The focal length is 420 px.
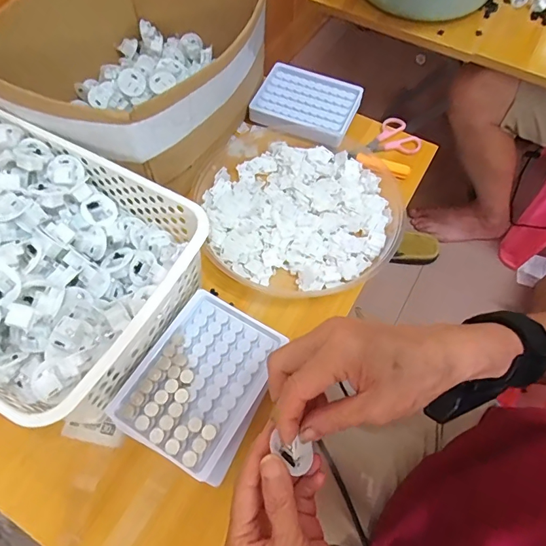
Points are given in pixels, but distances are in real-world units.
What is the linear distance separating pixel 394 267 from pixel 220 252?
685 millimetres

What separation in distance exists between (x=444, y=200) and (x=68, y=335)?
3.252 ft

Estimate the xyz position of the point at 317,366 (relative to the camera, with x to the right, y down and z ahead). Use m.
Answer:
(0.026, 0.055, 0.245)

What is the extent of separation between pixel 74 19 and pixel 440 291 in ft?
2.984

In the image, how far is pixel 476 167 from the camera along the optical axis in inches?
34.90

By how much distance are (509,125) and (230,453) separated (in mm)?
779

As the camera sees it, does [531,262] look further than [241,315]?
Yes

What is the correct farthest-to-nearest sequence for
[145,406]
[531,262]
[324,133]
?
[531,262], [324,133], [145,406]

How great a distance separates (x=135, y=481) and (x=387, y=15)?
2.481ft

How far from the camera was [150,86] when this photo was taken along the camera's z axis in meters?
0.517

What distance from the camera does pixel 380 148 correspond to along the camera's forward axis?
0.549 m

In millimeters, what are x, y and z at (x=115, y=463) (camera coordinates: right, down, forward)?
(-142, 172, 375)

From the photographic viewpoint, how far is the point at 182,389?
0.336 meters

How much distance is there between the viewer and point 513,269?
1033 mm

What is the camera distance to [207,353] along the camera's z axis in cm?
35.8

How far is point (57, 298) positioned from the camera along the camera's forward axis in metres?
0.332

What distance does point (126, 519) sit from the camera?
14.26 inches

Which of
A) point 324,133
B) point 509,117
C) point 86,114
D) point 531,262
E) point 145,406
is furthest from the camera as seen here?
point 531,262

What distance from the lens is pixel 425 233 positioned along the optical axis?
3.472 ft

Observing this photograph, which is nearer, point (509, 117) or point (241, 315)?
point (241, 315)

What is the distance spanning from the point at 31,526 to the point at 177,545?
4.72 inches

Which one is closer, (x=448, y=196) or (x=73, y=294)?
(x=73, y=294)

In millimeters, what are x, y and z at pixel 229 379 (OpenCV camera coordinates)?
(-36, 89, 348)
